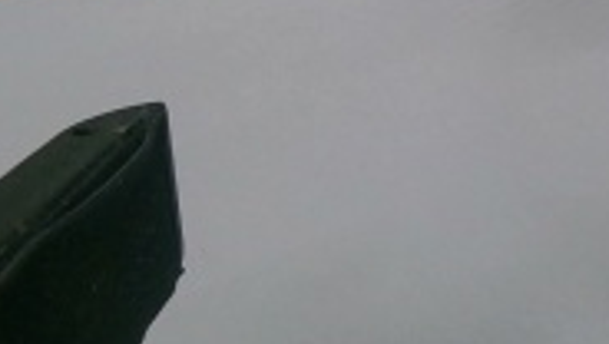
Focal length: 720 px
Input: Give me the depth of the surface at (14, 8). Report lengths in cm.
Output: Close to 40.0 cm.
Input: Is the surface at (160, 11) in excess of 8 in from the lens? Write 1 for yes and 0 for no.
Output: 1
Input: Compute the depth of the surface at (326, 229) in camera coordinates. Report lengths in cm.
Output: I'd estimate 21.1 cm.
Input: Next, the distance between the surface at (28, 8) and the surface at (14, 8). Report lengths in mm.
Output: roughly 9 mm
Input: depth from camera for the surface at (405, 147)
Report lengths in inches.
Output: I'd say 9.0 in.
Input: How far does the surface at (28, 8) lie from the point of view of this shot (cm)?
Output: Its depth is about 39.6 cm.
